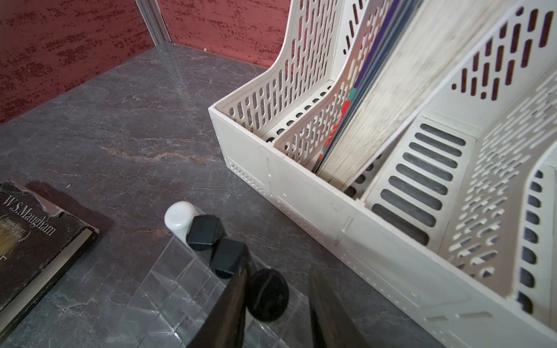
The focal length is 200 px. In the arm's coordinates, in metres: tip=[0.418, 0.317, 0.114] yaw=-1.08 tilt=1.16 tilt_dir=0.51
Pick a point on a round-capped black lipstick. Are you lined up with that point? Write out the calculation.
Round-capped black lipstick: at (267, 295)
Going straight down, the gripper lands at: (276, 281)
Error right in the image ≈ -0.002 m
Error up in the image ≈ -0.007 m
Image right, in the arm's axes = (cos(yaw), sin(yaw)) = (cos(-1.08), sin(-1.08)) = (0.471, -0.882)
Image up, in the arm's axes = (-sin(yaw), cos(yaw)) = (0.882, 0.471)
Move = error right × image right + error up × image up = -0.002 × (0.471, -0.882) + (-0.007) × (0.882, 0.471) = (-0.007, -0.002) m
Goal = tip + move = (0.418, 0.317) + (-0.007, -0.002) = (0.411, 0.315) m
Length of the move = √((-0.007)² + (-0.002)²) = 0.007 m
Lined up (within 0.02 m)? 0.007 < 0.02, so yes
